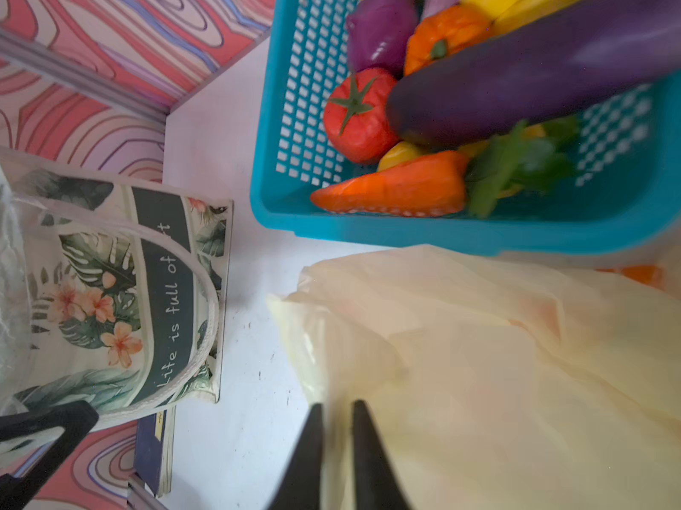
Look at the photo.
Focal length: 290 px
Q1. How far away does the surface at x=424, y=21 sit from the point where this was shot?
Options: 40.9 cm | 22.7 cm
A1. 22.7 cm

Q2. How far is the surface at x=655, y=176 from me, looking through this camera?
Options: 43.5 cm | 11.1 cm | 22.0 cm
A2. 11.1 cm

Q3. depth from camera for the surface at x=236, y=32
Options: 14.5 cm | 47.7 cm | 26.3 cm | 86.3 cm
A3. 47.7 cm

Q4. Measure the straight-line distance from the surface at x=43, y=232 to the surface at x=309, y=449.
Options: 12.6 cm | 30.2 cm | 46.8 cm | 19.5 cm
A4. 30.2 cm

Q5. Determine whether the surface at x=43, y=232 is positioned farther from the camera than the surface at x=309, y=449.
Options: Yes | No
A5. Yes

Q6. Can you tell how far the surface at x=329, y=134 is from the camera?
Options: 26.5 cm | 41.1 cm
A6. 26.5 cm

Q7. Say the depth of the surface at x=345, y=165.
Options: 20.7 cm | 47.1 cm | 13.7 cm | 31.2 cm
A7. 31.2 cm

